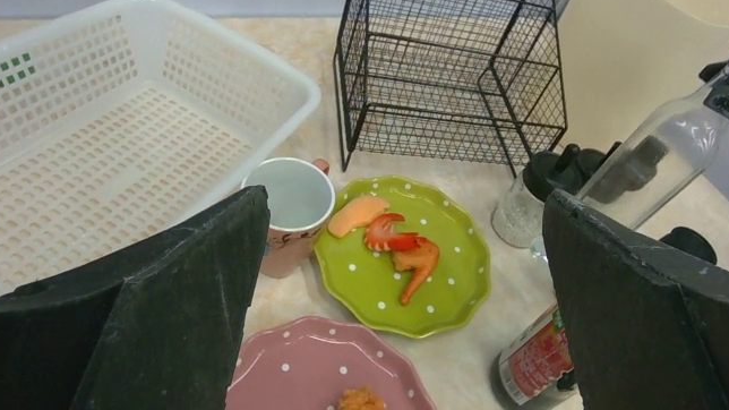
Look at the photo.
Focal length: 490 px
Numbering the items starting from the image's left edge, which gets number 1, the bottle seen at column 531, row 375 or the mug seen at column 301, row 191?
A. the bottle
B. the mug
B.
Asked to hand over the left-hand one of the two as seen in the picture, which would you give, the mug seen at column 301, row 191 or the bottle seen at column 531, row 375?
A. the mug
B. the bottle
A.
